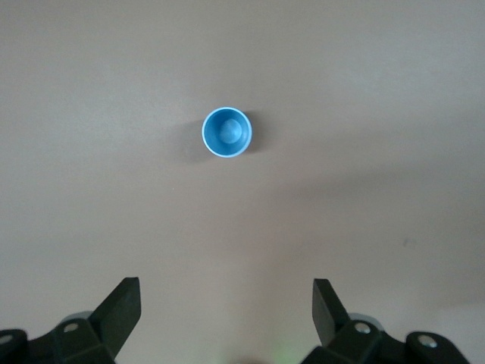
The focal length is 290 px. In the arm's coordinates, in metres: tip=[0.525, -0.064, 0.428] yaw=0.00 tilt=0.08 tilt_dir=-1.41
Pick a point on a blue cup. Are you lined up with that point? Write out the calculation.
Blue cup: pixel (226, 128)
Going straight down, the gripper lands at: (237, 182)
Offset right in the image ~ -0.018 m
Offset up in the image ~ 0.104 m
Image right, in the arm's axes = (cos(yaw), sin(yaw)) = (cos(0.00), sin(0.00)) = (1.000, 0.000)
Image up, in the arm's axes = (-sin(yaw), cos(yaw)) = (0.000, 1.000)
Move = offset right * image right + offset up * image up = -0.018 * (1.000, 0.000) + 0.104 * (0.000, 1.000) = (-0.018, 0.104) m
New position = tip + move = (0.525, -0.064) + (-0.018, 0.104) = (0.507, 0.040) m
Length of the move = sqrt((-0.018)**2 + 0.104**2) = 0.106 m
Lined up (within 0.02 m)? 0.106 >= 0.02, so no
